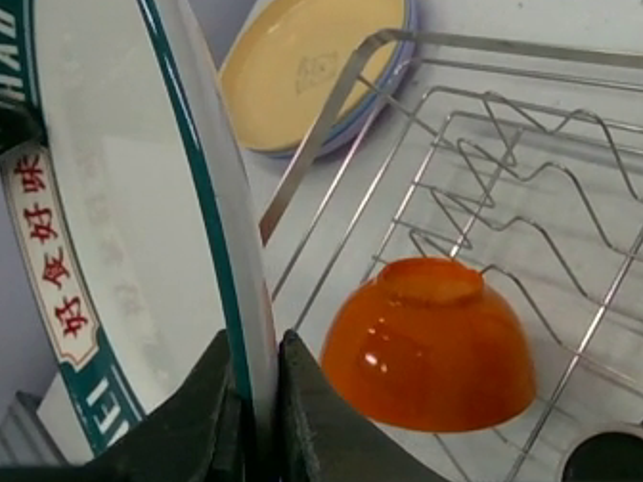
**Question:** Looking at this photo, what's the depth of point (66, 251)?
[A] 40.7 inches
[B] 9.9 inches
[C] 20.1 inches
[D] 82.2 inches
**Answer:** B

**Question:** Looking at this photo, what's the depth of point (502, 404)?
[A] 14.6 inches
[B] 28.3 inches
**Answer:** A

**Question:** Looking at this photo, what's the depth of point (25, 46)?
[A] 18.7 inches
[B] 9.0 inches
**Answer:** B

